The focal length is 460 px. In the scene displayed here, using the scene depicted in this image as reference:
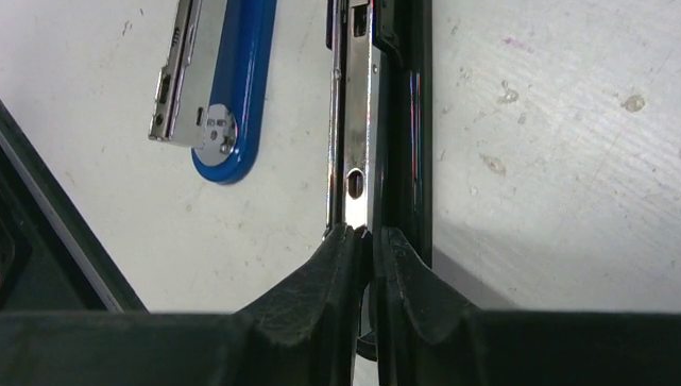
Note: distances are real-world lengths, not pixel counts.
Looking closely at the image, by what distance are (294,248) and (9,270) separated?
23.0 centimetres

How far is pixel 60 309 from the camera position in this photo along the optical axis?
290mm

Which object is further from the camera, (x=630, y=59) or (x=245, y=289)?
(x=245, y=289)

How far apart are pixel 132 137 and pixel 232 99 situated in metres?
0.089

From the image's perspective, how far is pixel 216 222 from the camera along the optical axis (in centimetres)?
22.3

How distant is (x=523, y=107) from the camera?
0.146 metres

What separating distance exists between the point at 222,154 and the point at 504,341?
190 millimetres

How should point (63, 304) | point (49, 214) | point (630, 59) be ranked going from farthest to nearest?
point (49, 214) → point (63, 304) → point (630, 59)

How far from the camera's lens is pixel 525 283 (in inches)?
5.58

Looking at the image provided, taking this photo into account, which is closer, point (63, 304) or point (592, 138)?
point (592, 138)

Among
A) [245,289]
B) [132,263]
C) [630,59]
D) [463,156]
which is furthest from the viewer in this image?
[132,263]

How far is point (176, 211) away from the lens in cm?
23.9

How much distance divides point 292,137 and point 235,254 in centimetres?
6.0

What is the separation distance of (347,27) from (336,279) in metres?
0.094

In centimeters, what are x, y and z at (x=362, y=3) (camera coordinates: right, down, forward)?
(0.8, -6.4, 15.4)

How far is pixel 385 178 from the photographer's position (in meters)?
0.153

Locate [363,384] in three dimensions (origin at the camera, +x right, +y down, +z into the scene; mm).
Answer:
(9, 70, 172)

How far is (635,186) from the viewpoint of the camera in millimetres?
126

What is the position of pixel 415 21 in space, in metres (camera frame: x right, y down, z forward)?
(0.027, -0.061, 0.161)

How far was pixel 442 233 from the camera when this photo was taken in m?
0.159

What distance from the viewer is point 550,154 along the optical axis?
14.0 centimetres

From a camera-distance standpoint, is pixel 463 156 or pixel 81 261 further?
pixel 81 261

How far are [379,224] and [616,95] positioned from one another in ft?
0.269
